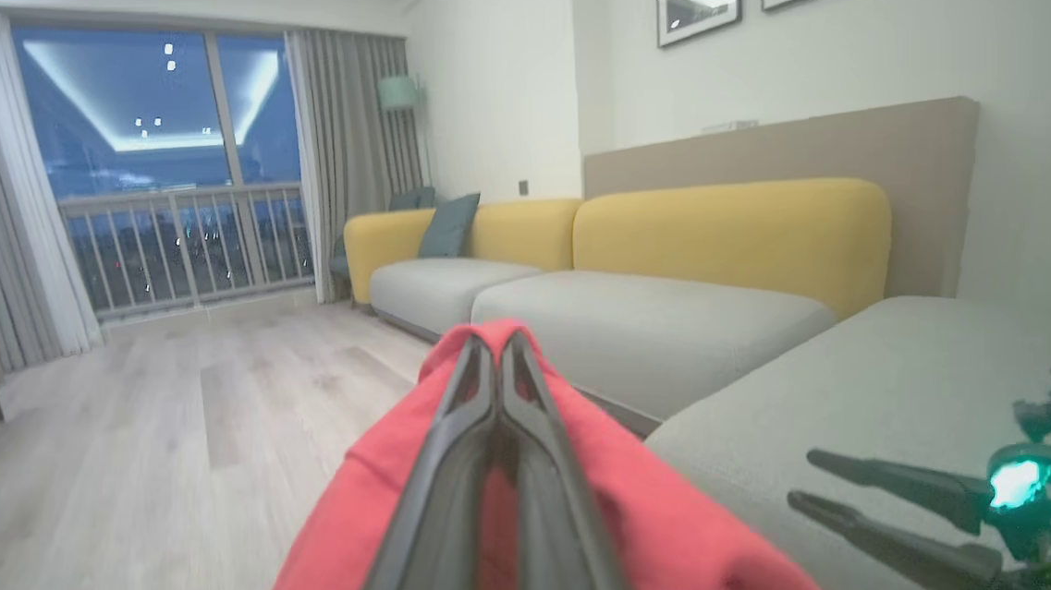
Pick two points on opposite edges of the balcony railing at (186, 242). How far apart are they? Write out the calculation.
Real size ≈ 88.4 cm
Edges: (179, 190), (196, 304)
Size in the image = √((196 − 179)² + (304 − 190)²) = 115 px
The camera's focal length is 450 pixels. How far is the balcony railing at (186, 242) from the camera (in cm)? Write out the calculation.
Distance from the camera = focal length × real size ÷ size in the image = 450 × 88.4 ÷ 115 = 345.9 cm
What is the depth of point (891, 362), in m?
0.757
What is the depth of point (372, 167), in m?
3.903
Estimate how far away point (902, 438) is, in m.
0.547
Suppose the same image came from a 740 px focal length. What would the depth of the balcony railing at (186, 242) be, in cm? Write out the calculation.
Distance from the camera = focal length × real size ÷ size in the image = 740 × 88.4 ÷ 115 = 568.8 cm
